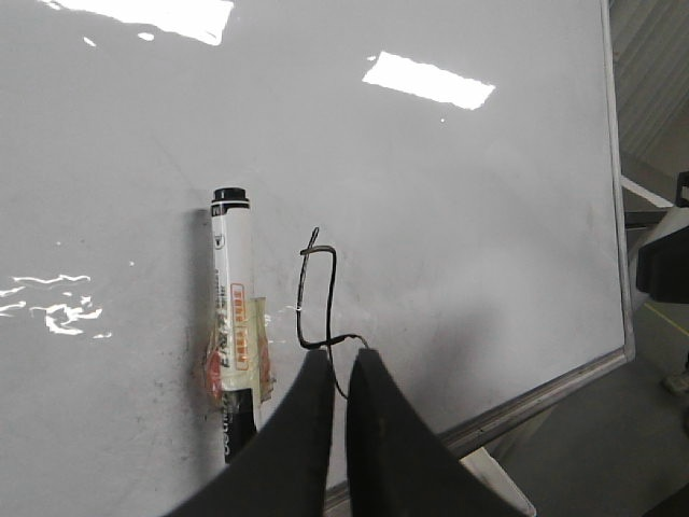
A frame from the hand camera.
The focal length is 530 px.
Point x=290, y=456: less than 39 mm from camera? True or false?
Answer: False
So how far away from us is point x=280, y=18 in this picture?
Answer: 257 mm
Which sits further from the lens, point x=162, y=491 or point x=248, y=51?
Answer: Point x=248, y=51
Find the depth of point x=370, y=133.
Answer: 303 mm
How far into the scene is point x=464, y=25, counting from the camera?
Answer: 378 mm
Where along the depth axis is point x=13, y=403, counting from the camera?
Answer: 174 mm
What's the distance between point x=370, y=133 and point x=162, y=491?
Answer: 203 mm
